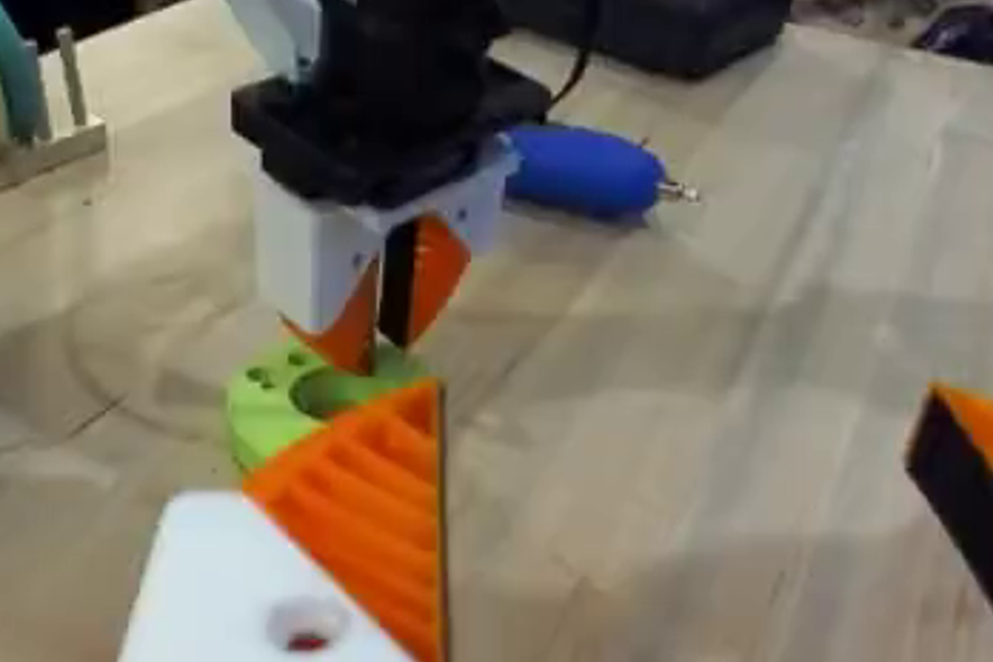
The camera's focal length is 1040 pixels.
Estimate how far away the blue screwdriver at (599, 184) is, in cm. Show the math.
Real span: about 4.4 cm
Endpoints: (593, 215), (609, 136)
Span in the image = sqrt((609 - 593)^2 + (215 - 136)^2) = 81 px
Distance from the camera = focal length * real span / span in the image = 1040 * 4.4 / 81 = 56.5 cm
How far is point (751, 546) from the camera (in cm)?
39.6
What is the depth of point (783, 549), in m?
0.396
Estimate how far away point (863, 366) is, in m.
0.497
